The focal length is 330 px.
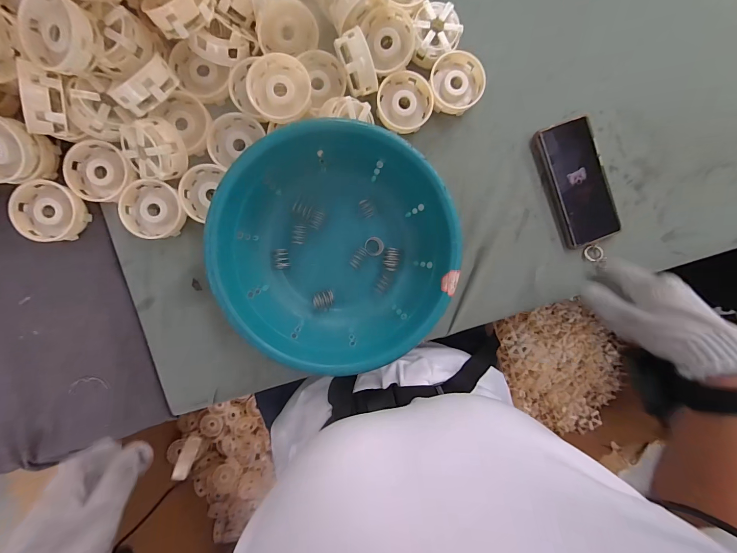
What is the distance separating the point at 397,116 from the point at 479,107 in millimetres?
120

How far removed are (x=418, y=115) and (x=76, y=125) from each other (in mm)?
387

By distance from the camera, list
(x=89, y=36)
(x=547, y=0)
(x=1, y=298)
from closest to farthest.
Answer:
(x=89, y=36)
(x=1, y=298)
(x=547, y=0)

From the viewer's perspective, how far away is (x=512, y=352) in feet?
2.729

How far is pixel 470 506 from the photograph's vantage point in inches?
8.78

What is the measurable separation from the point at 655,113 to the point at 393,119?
38.6 centimetres

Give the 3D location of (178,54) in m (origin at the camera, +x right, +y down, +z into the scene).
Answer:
(-0.221, -0.258, 0.382)

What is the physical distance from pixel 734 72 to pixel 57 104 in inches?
33.75

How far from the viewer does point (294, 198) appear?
412 millimetres

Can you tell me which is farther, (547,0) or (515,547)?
(547,0)

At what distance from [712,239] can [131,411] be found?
86.1 centimetres

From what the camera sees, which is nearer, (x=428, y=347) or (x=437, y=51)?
(x=437, y=51)

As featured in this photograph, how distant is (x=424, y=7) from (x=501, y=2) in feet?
0.466

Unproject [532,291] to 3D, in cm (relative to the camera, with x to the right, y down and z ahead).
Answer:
(23.3, 2.2, 46.6)

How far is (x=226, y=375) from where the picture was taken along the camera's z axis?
425 millimetres

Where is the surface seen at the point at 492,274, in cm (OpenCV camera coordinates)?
(17.6, -0.3, 46.6)

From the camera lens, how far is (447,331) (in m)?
0.455

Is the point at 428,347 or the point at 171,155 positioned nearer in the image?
the point at 171,155

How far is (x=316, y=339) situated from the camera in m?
0.394

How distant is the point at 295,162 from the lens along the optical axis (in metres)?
0.390

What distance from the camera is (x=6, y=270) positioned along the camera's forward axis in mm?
387

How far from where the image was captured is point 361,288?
0.442 meters

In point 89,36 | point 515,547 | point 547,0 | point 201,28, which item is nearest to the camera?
point 515,547
